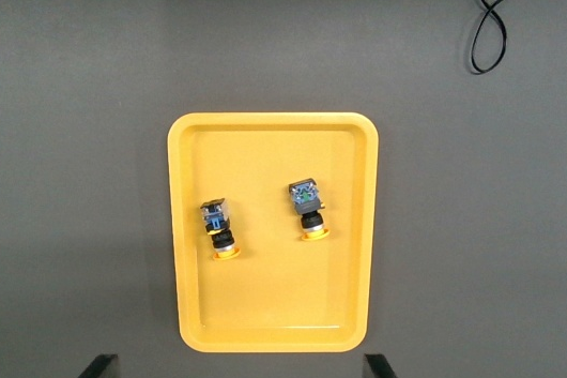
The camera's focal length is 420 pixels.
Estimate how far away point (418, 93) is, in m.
0.527
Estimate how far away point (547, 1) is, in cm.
49.8
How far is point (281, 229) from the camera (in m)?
0.574
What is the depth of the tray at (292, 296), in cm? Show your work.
True span: about 33.2 cm
Edge pixels: (272, 114), (272, 351)
Span in pixels = 351 - 114 = 237 px
Depth = focal length * true span / span in pixels = 420 * 33.2 / 237 = 58.8 cm
